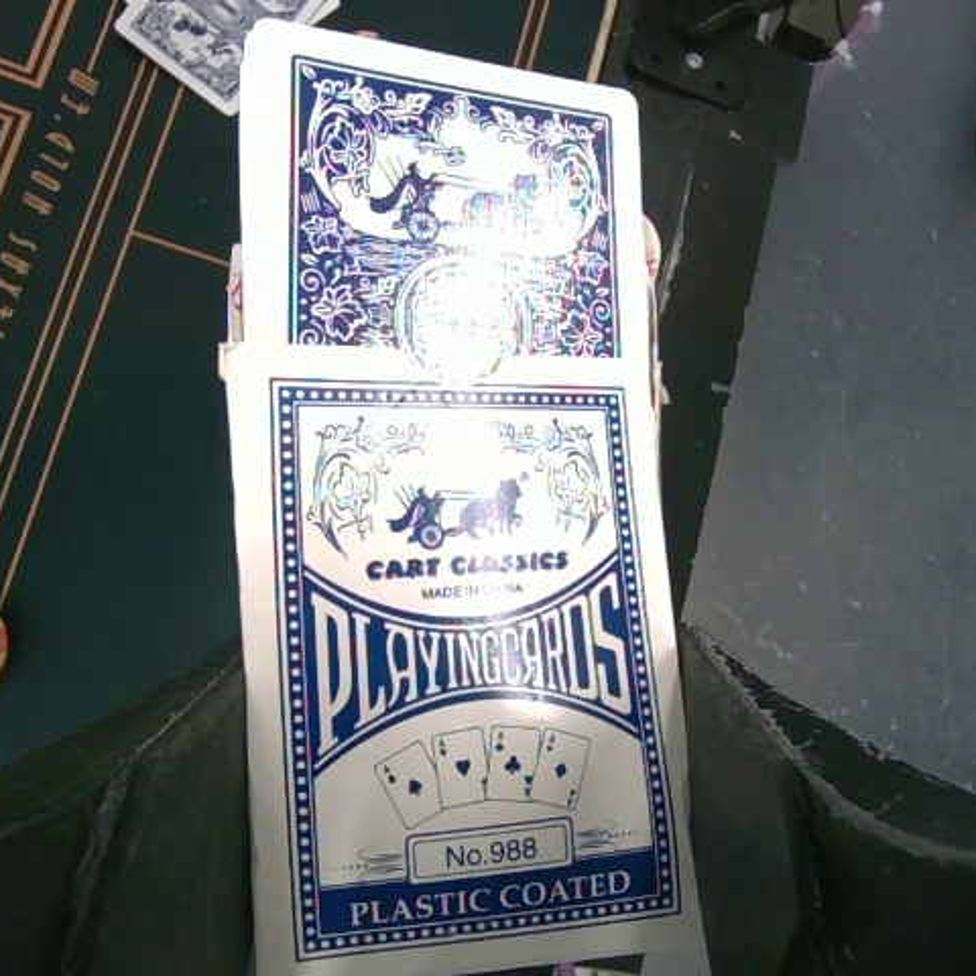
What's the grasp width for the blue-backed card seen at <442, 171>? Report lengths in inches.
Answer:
2.4 inches
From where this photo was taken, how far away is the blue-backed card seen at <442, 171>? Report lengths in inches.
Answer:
5.2 inches
